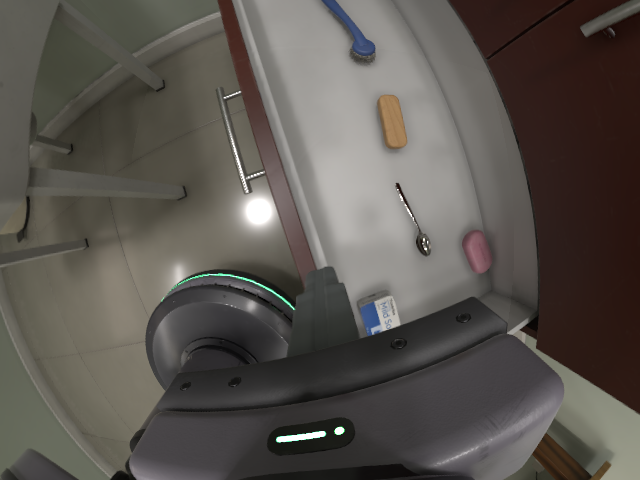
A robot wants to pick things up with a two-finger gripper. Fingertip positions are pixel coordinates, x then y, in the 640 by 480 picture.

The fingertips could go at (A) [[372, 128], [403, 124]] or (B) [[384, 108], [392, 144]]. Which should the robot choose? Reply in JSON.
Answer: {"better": "A", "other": "too_narrow"}

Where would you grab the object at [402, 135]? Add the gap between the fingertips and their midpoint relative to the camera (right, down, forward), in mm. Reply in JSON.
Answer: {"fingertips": [[369, 126], [406, 125]], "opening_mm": 68, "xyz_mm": [117, -194, 381]}

